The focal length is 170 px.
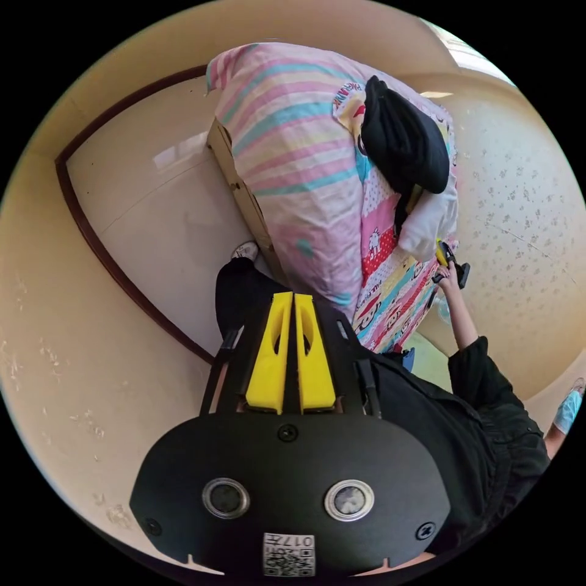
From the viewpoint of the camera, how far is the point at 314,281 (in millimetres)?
474

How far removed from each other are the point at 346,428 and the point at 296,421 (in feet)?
0.057

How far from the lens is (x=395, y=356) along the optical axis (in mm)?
1252

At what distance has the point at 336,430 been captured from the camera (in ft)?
0.153

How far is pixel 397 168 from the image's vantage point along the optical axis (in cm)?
33.7

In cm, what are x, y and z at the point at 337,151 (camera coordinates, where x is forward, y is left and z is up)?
(26.0, -8.5, 29.3)

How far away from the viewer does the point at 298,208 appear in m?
0.326

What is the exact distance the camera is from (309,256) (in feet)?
1.363

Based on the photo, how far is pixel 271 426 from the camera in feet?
0.156

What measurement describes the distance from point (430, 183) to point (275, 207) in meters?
0.440

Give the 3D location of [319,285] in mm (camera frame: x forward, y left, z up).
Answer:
(476, -70, 36)

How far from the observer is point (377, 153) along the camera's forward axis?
31.8 cm

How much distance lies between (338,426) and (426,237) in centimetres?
70.0

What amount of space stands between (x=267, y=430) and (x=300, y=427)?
0.43 inches

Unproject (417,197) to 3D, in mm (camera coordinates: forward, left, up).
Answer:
(471, -455, 373)

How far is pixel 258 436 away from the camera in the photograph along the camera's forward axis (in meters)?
0.045
